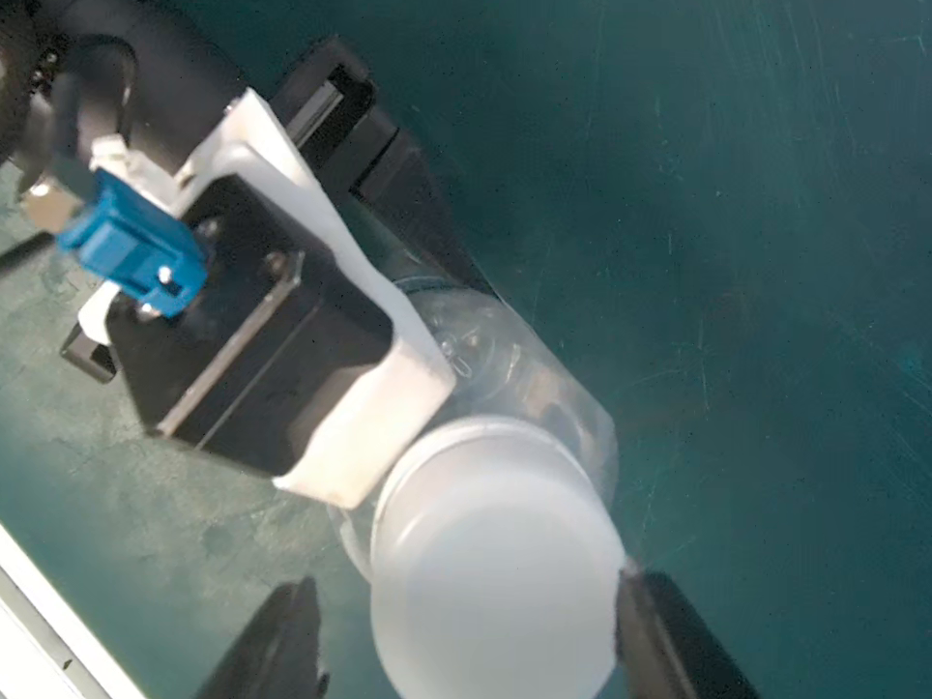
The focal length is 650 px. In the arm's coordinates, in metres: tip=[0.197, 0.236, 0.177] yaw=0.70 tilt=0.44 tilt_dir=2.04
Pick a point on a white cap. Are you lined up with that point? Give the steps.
White cap: pixel (493, 583)
Where the gripper would land: (450, 586)
Gap right in the picture ~ 0.007 m
Gap up in the picture ~ 0.001 m
Picture right, in the arm's axes = (cos(yaw), sin(yaw)) = (cos(0.70), sin(0.70)) = (0.765, 0.644)
Picture up, in the arm's axes = (-sin(yaw), cos(yaw)) = (-0.644, 0.765)
Move = gap right * picture right + gap up * picture up = 0.007 * (0.765, 0.644) + 0.001 * (-0.644, 0.765) = (0.005, 0.005) m
Goal = tip + move = (0.197, 0.236) + (0.005, 0.005) = (0.202, 0.241) m
Length of the move = sqrt(0.005**2 + 0.005**2) = 0.007 m
Lined up (within 0.02 m)? 0.007 < 0.02, so yes
